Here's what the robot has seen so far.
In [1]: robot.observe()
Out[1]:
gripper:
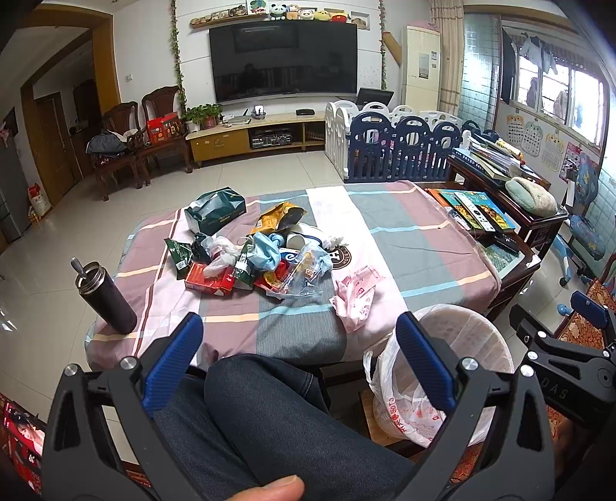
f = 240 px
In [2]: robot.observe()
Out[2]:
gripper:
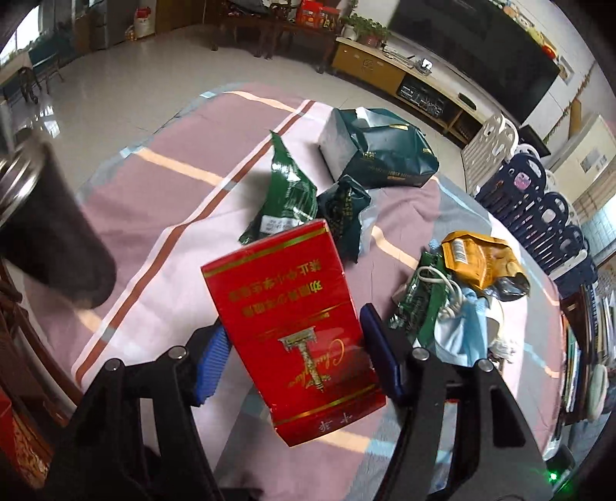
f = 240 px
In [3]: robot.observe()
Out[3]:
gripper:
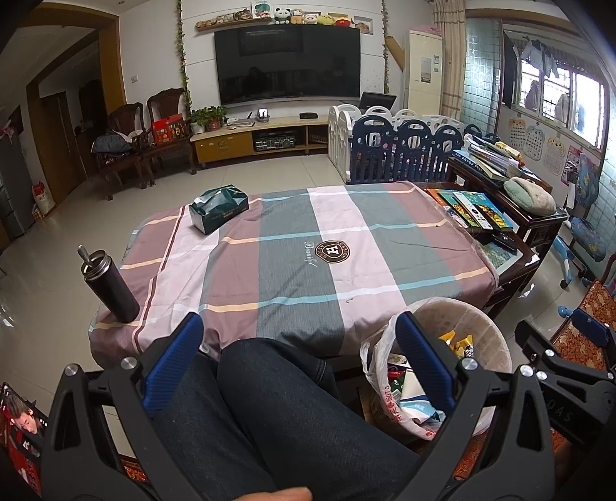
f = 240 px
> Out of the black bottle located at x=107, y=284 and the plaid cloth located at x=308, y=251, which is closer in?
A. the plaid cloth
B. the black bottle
B
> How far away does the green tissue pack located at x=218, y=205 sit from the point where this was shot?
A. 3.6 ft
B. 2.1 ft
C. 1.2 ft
B
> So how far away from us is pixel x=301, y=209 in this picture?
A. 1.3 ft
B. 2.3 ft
B
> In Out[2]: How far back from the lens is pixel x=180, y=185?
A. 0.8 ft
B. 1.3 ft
A
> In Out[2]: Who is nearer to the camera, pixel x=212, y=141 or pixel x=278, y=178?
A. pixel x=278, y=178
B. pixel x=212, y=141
A
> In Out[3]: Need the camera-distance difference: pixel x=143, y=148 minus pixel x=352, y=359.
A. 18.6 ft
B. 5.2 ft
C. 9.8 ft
B
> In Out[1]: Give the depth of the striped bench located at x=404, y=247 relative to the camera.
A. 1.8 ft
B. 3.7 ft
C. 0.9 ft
A
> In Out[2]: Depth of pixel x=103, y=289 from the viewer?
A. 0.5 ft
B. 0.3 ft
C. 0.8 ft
A
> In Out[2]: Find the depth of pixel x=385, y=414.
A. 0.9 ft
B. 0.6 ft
B
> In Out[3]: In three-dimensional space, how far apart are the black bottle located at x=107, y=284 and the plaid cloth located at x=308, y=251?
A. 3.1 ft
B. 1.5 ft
B
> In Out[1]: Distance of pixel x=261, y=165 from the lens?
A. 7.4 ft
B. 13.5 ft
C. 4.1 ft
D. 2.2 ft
A
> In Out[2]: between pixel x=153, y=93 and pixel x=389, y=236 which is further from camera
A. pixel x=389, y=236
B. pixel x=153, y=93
B
